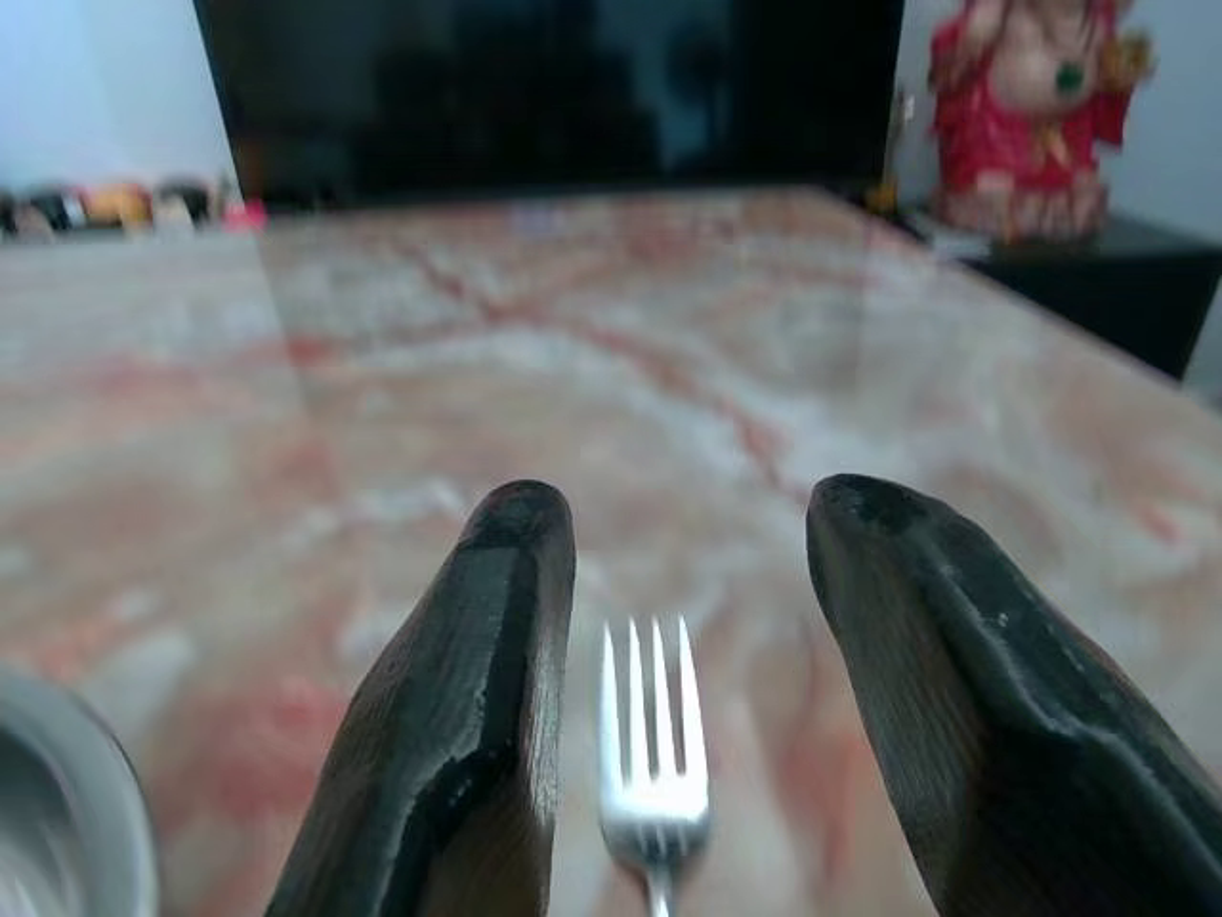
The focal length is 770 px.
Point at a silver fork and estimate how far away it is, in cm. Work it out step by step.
Position in the image: (655, 797)
Edges: (600, 767), (707, 767)
Span in the image = 707 - 600 = 107 px
Actual span ~ 2.3 cm
Depth = focal length * actual span / span in the image = 770 * 2.3 / 107 = 16.6 cm
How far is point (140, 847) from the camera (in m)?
0.109
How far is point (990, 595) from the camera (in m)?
0.066
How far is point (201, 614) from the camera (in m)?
0.219
